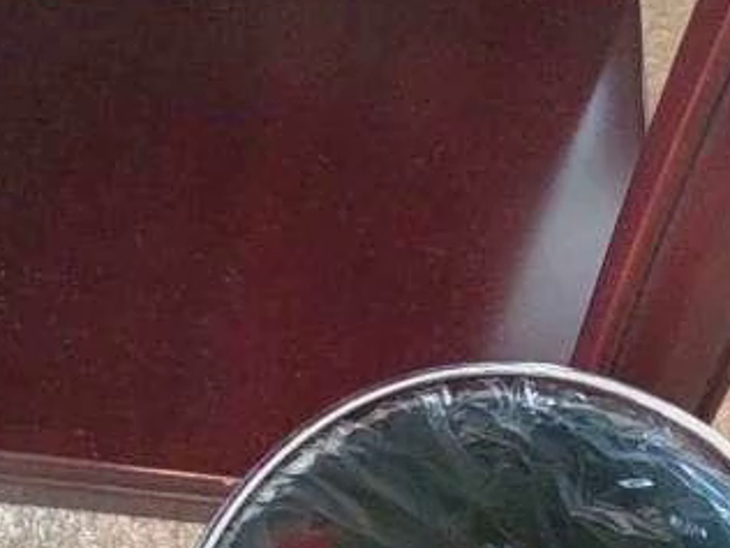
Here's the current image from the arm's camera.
<question>does the point at (x=361, y=237) sit further than 100 centimeters away from the lens
Write 1 for yes and 0 for no.</question>
<answer>0</answer>
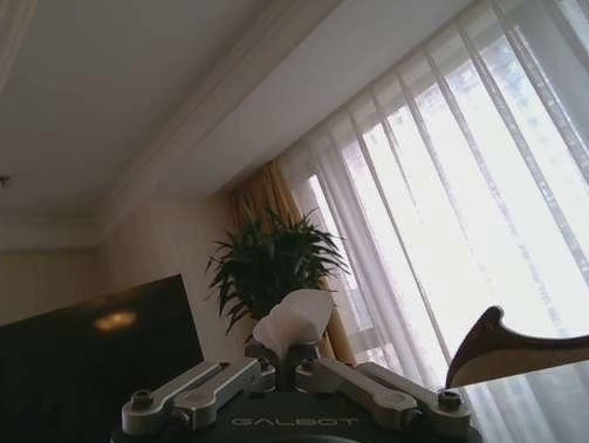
<question>does the point at (x=341, y=208) sit further than 200 centimeters away from the lens
Write 1 for yes and 0 for no.</question>
<answer>1</answer>
